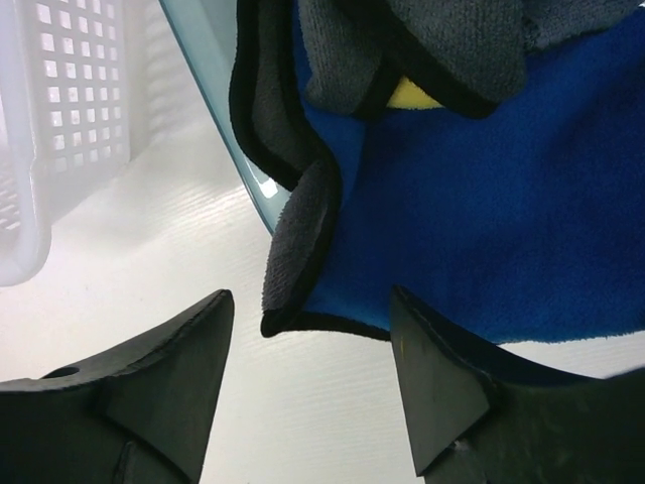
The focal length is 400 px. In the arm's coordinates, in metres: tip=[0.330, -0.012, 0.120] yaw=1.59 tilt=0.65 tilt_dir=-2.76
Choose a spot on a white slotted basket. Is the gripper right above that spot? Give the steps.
White slotted basket: pixel (63, 96)
Where the gripper would land: (312, 294)
Offset right in the picture ≈ -0.117 m
Offset up in the picture ≈ 0.076 m
Picture right, in the arm's axes = (cos(yaw), sin(yaw)) = (cos(1.59), sin(1.59)) = (-0.019, 1.000)
Picture up, in the arm's axes = (-sin(yaw), cos(yaw)) = (-1.000, -0.019)
Move = offset right × picture right + offset up × picture up = -0.117 × (-0.019, 1.000) + 0.076 × (-1.000, -0.019) = (-0.074, -0.118) m
Target = tip + move = (0.330, -0.012) + (-0.074, -0.118) = (0.256, -0.130) m
Distance to move = √((-0.074)² + (-0.118)²) = 0.139 m
Lined up (within 0.02 m)? 0.139 ≥ 0.02, so no
